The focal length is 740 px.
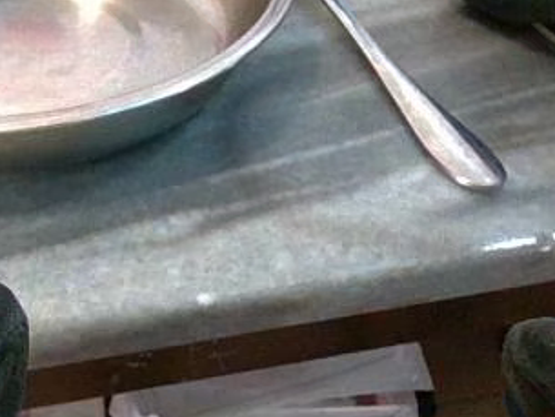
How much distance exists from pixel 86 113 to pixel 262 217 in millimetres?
49

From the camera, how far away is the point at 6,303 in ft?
0.294

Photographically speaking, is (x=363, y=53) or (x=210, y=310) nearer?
(x=210, y=310)

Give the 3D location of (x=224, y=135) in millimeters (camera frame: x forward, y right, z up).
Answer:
(205, -15, 20)

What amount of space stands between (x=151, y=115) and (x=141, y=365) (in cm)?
6.0

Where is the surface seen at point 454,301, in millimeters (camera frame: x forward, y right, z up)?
(191, 45, -24)

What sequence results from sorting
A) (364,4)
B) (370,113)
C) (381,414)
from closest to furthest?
1. (370,113)
2. (364,4)
3. (381,414)

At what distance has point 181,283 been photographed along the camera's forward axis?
0.555 ft

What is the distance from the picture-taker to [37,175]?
19.0cm

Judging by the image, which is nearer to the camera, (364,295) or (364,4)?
(364,295)

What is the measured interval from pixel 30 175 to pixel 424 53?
12.5 cm

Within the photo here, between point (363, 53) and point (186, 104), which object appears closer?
point (186, 104)

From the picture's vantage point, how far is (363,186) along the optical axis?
0.195 metres

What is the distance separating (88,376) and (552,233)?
0.390 ft

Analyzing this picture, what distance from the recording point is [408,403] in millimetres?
691

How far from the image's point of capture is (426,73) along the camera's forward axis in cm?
23.0

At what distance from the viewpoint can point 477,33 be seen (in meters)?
0.246

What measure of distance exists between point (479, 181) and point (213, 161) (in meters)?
0.069

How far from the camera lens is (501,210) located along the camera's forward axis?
0.192 metres

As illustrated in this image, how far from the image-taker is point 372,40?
233 millimetres

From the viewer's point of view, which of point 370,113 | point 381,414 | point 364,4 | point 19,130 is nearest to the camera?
point 19,130

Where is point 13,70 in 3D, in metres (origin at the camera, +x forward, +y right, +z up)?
(0.220, -0.079, 0.041)

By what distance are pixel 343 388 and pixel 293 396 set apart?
4.7 cm
